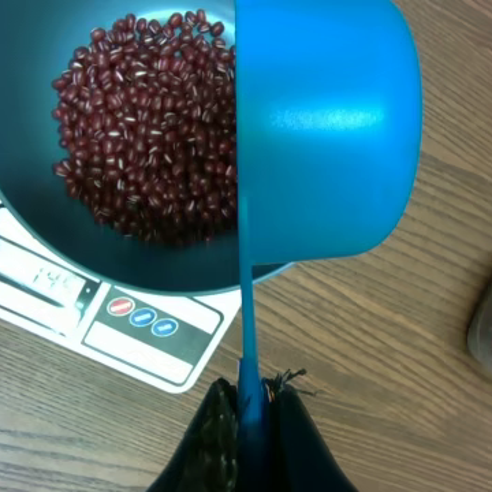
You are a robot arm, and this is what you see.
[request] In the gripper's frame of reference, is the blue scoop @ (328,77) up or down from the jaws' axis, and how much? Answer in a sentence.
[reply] To line the gripper up with the blue scoop @ (328,77) in its own frame, it must move 6.2 cm up.
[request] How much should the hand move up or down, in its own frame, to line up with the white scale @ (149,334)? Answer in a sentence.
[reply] The up/down offset of the white scale @ (149,334) from the tool axis, in gripper coordinates, is 9.0 cm down.
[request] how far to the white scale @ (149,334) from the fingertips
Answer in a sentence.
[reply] Measured at the fingertips, my distance to the white scale @ (149,334) is 18.7 cm.
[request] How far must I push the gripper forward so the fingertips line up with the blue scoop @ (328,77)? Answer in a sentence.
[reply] In the pointing direction, the distance still to close between the jaws and the blue scoop @ (328,77) is 5.7 cm.
